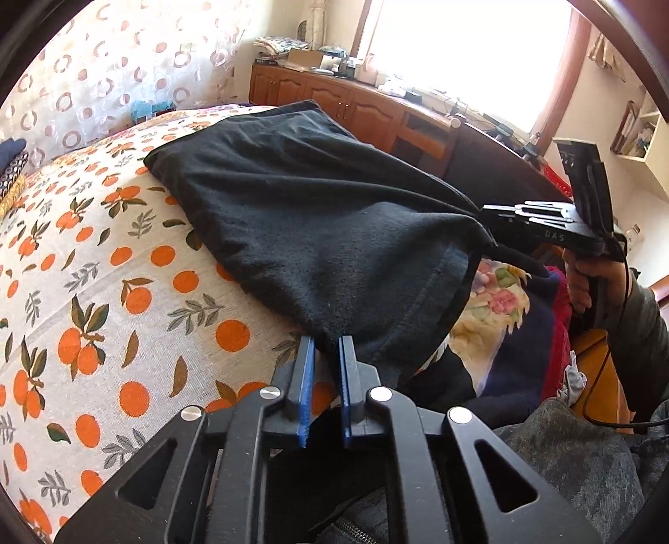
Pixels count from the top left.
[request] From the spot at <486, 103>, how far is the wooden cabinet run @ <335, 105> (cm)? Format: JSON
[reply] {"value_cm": 91.0}
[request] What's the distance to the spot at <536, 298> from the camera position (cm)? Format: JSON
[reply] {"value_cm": 52.5}
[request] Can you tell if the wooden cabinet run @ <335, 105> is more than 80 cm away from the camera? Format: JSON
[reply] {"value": true}
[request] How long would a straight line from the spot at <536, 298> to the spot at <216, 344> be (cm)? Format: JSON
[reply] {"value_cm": 74.2}
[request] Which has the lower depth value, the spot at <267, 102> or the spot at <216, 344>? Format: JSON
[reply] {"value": "spot at <216, 344>"}
